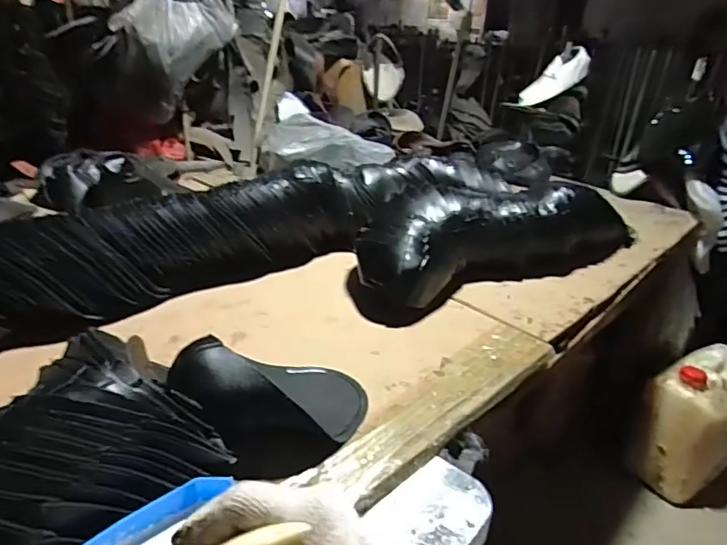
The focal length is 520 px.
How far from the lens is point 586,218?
1.09 metres

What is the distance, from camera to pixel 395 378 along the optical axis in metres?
0.76

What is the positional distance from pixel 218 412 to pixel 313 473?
0.420ft

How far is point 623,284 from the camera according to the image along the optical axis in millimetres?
1104

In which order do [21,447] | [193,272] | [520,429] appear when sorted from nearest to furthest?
[21,447] < [193,272] < [520,429]

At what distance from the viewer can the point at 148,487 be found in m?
0.44

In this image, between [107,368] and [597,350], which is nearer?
[107,368]

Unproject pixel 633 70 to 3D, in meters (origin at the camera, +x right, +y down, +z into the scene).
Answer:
(1.301, -0.975, 2.464)

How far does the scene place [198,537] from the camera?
0.28 m

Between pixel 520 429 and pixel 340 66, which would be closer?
pixel 520 429

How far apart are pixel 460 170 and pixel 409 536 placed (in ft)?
2.96

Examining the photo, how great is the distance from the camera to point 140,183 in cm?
123.9

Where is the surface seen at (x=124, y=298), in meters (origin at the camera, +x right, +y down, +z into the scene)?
(-0.383, 0.042, 0.850)

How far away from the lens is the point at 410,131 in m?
2.03

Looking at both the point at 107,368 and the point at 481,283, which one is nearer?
the point at 107,368

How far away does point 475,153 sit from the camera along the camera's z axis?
186.0 cm

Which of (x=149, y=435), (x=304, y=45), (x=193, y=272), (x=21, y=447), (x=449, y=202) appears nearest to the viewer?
(x=21, y=447)

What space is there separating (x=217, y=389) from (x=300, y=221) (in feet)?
1.77

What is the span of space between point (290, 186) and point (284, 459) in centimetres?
58.4

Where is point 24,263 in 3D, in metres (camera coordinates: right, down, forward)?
(-0.480, -0.013, 0.758)

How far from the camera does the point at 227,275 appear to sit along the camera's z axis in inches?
38.00

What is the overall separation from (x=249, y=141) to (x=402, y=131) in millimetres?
618

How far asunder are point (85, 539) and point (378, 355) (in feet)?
1.58
